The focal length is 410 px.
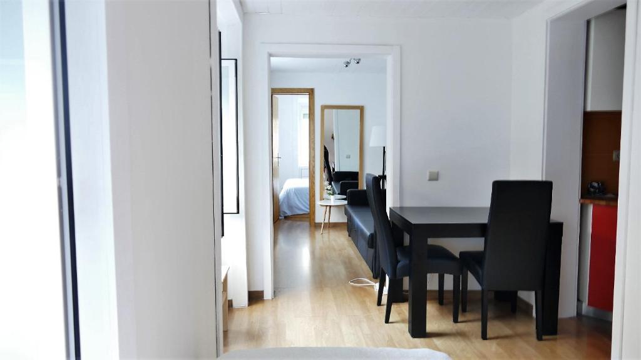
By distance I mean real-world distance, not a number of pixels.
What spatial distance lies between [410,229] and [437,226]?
181mm

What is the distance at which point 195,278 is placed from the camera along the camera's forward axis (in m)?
1.18

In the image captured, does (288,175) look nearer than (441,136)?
No

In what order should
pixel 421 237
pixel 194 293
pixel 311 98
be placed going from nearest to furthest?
pixel 194 293 → pixel 421 237 → pixel 311 98

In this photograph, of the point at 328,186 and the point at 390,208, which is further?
the point at 328,186

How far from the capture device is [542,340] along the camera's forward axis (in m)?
2.75

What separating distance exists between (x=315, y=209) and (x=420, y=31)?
389cm

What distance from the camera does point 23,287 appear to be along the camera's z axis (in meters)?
0.57

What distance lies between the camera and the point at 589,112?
3127mm

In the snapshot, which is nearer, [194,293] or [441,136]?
[194,293]

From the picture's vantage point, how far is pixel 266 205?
11.3ft

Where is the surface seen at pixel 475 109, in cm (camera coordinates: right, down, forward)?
(135, -62, 359)

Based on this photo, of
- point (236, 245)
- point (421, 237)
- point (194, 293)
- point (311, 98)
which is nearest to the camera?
point (194, 293)

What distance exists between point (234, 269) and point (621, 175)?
2.69m

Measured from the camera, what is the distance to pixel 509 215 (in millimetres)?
2635

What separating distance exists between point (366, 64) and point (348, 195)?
191cm

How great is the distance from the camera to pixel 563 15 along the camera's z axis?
2939mm

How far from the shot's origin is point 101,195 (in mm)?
622

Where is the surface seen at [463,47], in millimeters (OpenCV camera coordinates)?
(1236, -1144, 3553)

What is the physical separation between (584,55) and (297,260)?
3.36 meters

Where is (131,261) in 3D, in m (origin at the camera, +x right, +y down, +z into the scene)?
(-0.32, 0.14, 0.69)

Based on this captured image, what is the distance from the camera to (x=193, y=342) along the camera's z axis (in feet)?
3.72

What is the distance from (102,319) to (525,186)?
2.53m
